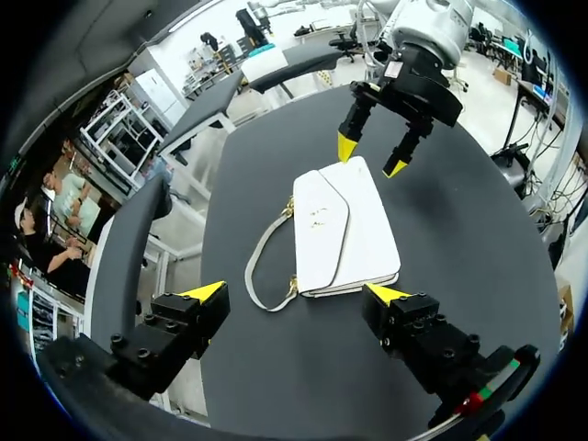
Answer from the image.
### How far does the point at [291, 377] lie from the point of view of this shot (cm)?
approximately 22.0cm

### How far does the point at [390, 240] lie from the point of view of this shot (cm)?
approximately 21.9cm

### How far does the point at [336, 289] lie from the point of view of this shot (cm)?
approximately 23.9cm

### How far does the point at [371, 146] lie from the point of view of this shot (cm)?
approximately 38.9cm

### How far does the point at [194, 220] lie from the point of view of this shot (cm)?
approximately 128.2cm

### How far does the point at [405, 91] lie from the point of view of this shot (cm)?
approximately 14.6cm

